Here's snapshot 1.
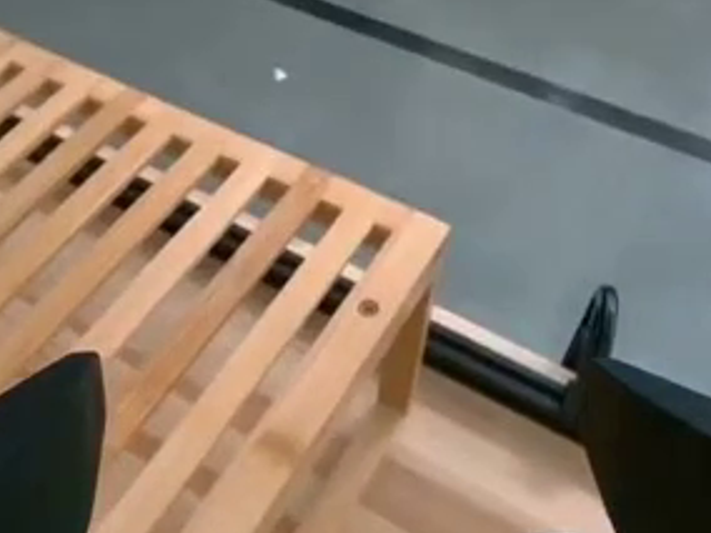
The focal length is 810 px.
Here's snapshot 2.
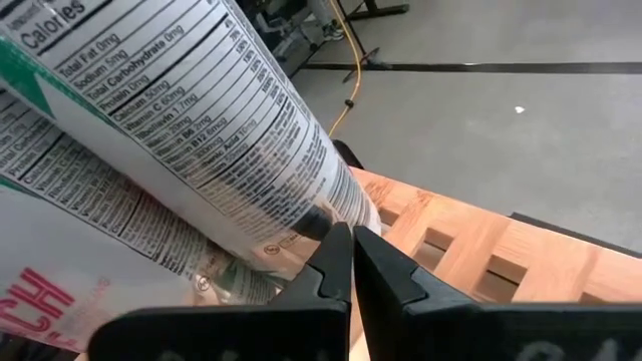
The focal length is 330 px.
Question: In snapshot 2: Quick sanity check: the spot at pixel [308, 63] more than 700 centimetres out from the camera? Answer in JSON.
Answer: {"answer": false}

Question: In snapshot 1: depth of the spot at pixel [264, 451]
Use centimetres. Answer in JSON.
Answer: {"answer_cm": 29}

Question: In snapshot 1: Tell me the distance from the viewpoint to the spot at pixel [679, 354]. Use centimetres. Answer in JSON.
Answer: {"answer_cm": 155}

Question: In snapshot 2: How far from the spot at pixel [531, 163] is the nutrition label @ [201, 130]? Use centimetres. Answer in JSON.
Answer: {"answer_cm": 144}

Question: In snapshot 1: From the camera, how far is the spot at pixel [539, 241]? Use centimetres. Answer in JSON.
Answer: {"answer_cm": 169}

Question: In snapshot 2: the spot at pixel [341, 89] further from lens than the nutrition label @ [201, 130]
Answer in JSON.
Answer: {"answer": true}

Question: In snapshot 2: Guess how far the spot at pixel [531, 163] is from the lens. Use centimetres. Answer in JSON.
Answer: {"answer_cm": 125}

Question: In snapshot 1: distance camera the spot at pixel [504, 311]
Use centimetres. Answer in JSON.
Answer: {"answer_cm": 158}

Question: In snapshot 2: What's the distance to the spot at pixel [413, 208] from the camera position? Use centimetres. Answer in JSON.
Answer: {"answer_cm": 14}

